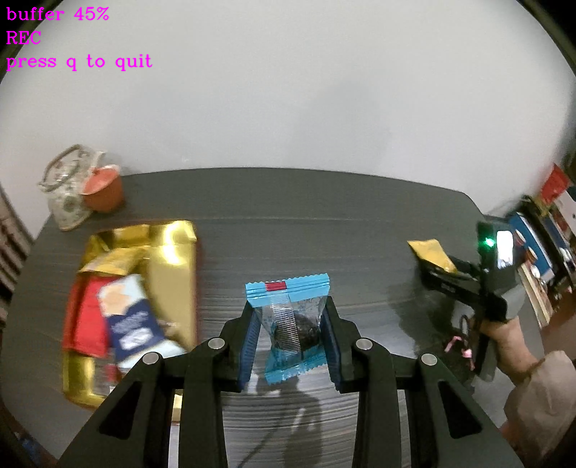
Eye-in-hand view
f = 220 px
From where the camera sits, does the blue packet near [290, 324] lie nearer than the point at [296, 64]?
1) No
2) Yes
2) Yes
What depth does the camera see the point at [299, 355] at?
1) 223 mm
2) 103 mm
2) 103 mm
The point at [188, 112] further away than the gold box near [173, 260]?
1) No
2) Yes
2) Yes
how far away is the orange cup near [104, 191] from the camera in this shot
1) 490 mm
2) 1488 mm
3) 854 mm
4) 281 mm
4) 281 mm
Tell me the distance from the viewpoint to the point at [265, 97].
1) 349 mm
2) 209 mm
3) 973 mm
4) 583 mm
1) 349 mm
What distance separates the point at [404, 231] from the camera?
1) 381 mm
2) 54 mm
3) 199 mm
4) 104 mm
1) 381 mm
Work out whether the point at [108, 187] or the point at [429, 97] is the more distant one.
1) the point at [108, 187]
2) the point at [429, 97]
2) the point at [429, 97]
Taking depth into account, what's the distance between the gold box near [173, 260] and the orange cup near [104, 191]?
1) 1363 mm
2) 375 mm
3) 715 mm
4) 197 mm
4) 197 mm
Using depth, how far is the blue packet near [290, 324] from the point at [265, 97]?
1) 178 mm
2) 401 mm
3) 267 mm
2) 401 mm
